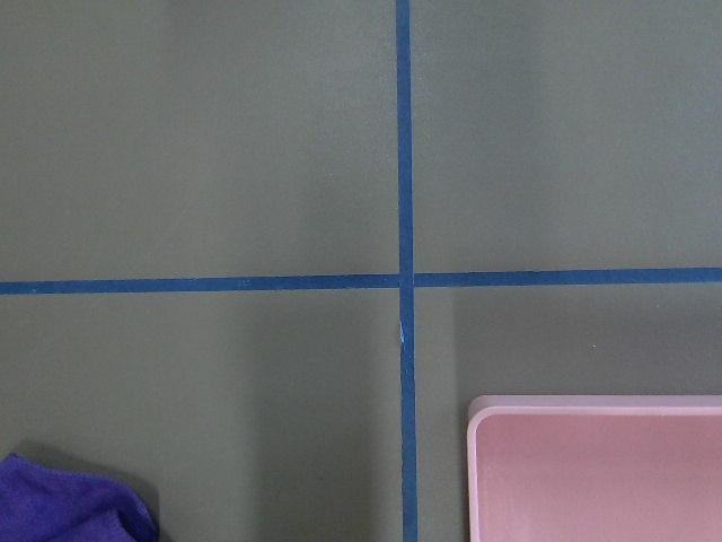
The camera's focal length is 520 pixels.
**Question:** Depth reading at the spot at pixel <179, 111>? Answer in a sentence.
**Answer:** The range from the camera to the spot at pixel <179, 111> is 407 millimetres.

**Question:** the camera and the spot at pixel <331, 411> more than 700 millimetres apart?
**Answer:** No

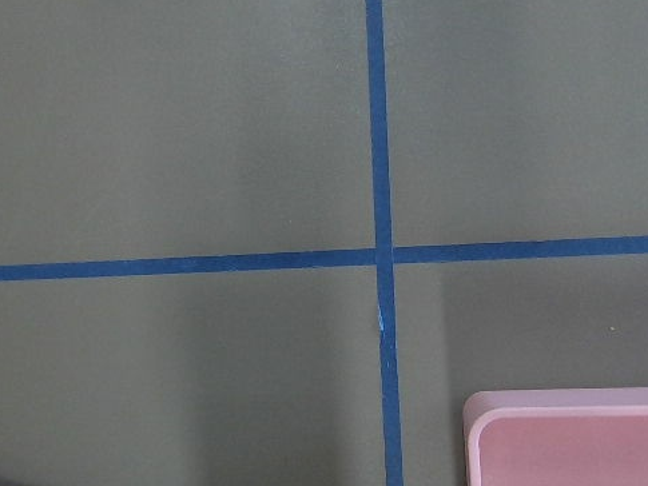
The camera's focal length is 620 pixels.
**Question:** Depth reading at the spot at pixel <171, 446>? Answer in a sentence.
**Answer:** The range from the camera to the spot at pixel <171, 446> is 378 millimetres.

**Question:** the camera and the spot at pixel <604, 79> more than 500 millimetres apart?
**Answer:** No

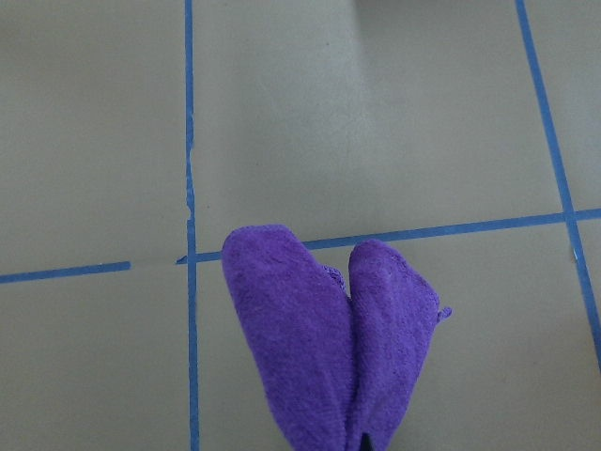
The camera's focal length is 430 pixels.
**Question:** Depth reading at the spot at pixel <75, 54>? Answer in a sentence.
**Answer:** The range from the camera to the spot at pixel <75, 54> is 570 millimetres.

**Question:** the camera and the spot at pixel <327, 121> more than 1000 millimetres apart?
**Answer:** No

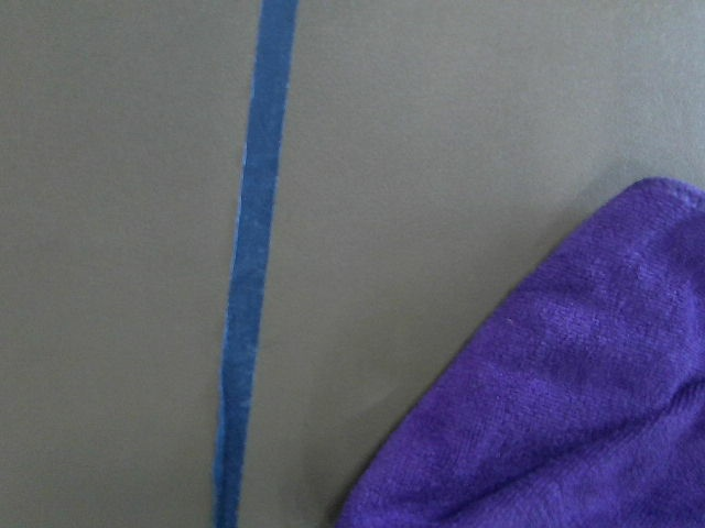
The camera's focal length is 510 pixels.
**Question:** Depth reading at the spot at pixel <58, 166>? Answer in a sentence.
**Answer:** The range from the camera to the spot at pixel <58, 166> is 134 millimetres.

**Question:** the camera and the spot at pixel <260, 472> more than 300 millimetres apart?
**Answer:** No

